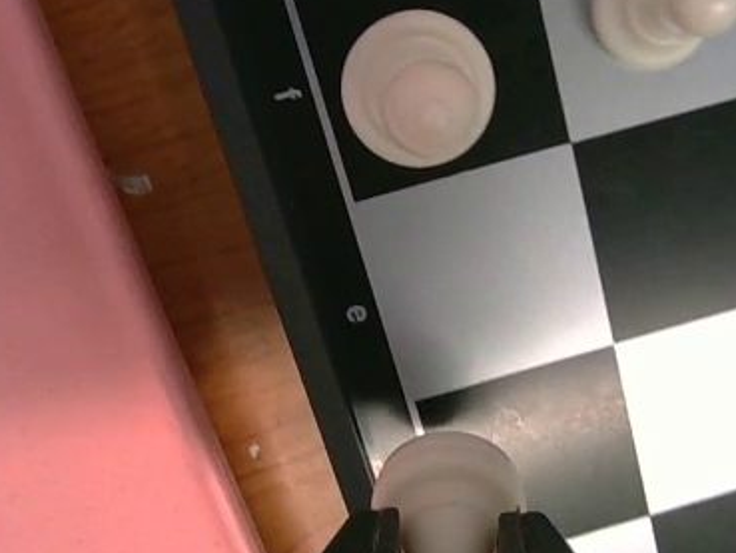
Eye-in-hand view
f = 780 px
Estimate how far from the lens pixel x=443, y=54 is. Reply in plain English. Looking through the camera, pixel x=443, y=54 is about 94 millimeters away.
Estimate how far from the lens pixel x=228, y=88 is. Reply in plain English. Looking through the camera, pixel x=228, y=88 is about 106 millimeters away.
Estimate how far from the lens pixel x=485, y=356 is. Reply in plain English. Looking through the camera, pixel x=485, y=356 is about 116 millimeters away.
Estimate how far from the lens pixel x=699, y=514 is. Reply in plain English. Looking through the camera, pixel x=699, y=514 is about 124 millimeters away.
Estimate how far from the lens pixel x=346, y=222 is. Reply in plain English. Looking through the camera, pixel x=346, y=222 is about 111 millimeters away.
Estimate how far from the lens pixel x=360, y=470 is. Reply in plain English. Looking through the camera, pixel x=360, y=470 is about 121 millimeters away.
